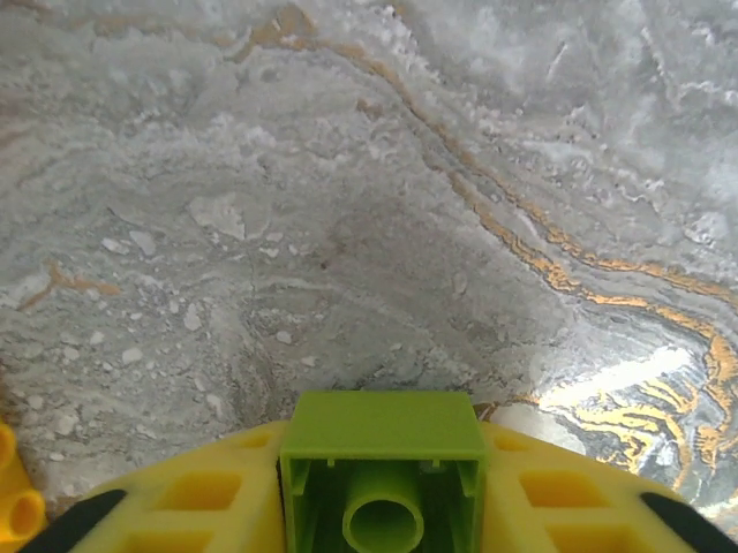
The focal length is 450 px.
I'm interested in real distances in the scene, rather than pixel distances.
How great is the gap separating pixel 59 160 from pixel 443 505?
94 millimetres

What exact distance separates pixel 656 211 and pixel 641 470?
0.055 m

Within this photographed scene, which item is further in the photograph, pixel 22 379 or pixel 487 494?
pixel 22 379

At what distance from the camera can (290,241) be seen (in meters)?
0.084

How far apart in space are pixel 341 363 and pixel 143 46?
2.63 inches

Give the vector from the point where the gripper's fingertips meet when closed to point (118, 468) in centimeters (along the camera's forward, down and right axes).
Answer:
(0.5, 0.7, -5.7)

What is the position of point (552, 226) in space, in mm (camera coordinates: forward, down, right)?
(82, -9, 32)

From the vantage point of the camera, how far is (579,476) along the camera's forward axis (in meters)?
0.068

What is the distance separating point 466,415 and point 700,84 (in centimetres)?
6.9

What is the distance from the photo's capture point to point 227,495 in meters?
0.070

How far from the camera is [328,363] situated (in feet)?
0.295

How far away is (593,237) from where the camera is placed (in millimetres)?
82

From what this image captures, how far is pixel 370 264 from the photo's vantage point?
3.34 inches

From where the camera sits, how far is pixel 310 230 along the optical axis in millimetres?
84

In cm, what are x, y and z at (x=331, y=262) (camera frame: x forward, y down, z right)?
(8.5, -0.3, -0.8)

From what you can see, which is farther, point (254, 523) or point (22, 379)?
point (22, 379)

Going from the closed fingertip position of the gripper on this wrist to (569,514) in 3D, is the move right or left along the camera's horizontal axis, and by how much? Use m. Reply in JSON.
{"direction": "right", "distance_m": 0.023}

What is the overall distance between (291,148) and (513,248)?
0.145ft

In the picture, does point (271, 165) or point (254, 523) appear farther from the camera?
point (271, 165)

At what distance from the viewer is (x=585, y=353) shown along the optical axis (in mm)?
88

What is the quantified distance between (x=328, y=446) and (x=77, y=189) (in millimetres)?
65

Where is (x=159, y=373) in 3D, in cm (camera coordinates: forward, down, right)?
(9.2, 2.0, -4.4)

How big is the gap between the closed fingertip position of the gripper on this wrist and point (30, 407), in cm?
7.4

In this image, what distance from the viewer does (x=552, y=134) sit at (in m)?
0.078
